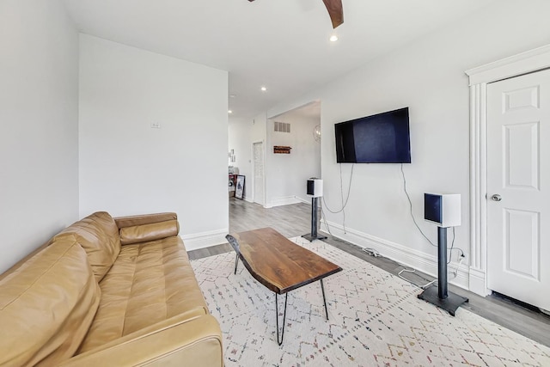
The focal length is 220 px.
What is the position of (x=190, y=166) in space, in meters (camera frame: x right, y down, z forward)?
(-1.26, -0.26, 3.31)

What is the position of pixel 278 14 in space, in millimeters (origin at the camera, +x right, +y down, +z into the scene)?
(30, -1675, 2203)

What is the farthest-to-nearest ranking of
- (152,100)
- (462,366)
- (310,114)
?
(310,114) → (152,100) → (462,366)

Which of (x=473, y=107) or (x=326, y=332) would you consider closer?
(x=326, y=332)

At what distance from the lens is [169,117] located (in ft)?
10.2

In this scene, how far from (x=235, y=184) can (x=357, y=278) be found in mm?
6202

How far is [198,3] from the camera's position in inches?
81.0

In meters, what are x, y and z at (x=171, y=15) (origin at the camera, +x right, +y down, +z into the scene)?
(-1.04, -1.68, 2.23)

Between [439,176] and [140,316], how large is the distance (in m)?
2.92

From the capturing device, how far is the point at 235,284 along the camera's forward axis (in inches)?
91.5

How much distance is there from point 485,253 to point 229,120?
710cm

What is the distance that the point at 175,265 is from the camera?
5.90 ft

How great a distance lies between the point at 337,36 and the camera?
2549 mm

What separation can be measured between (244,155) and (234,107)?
2.07 m

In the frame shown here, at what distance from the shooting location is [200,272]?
104 inches

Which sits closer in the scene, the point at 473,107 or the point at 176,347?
the point at 176,347

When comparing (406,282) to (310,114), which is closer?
(406,282)

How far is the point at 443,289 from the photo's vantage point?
204 centimetres

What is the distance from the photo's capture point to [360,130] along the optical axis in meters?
3.14

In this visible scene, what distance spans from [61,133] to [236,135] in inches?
232

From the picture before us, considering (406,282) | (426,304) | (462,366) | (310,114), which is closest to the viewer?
(462,366)

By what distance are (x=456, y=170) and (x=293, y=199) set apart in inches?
189

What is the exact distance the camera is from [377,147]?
9.61ft
